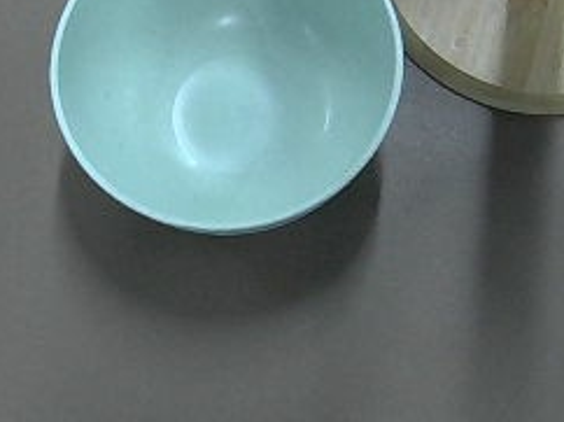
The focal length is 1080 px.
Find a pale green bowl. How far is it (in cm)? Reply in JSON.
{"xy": [227, 47], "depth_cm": 45.3}
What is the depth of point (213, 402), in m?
0.426
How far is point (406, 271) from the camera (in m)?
0.436
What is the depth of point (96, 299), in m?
0.441
